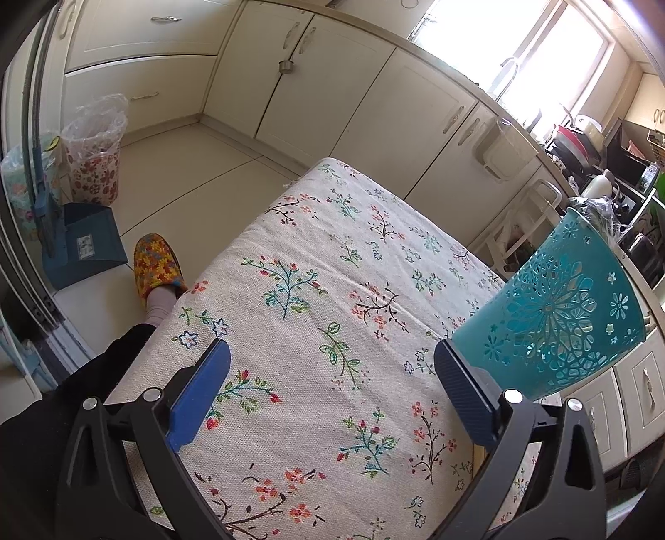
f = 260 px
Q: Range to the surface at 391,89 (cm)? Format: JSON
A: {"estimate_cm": 78}
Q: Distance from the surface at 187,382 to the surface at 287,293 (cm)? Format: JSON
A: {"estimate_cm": 9}
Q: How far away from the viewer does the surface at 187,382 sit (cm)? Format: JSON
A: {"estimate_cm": 7}
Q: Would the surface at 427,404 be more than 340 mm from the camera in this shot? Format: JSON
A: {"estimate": false}
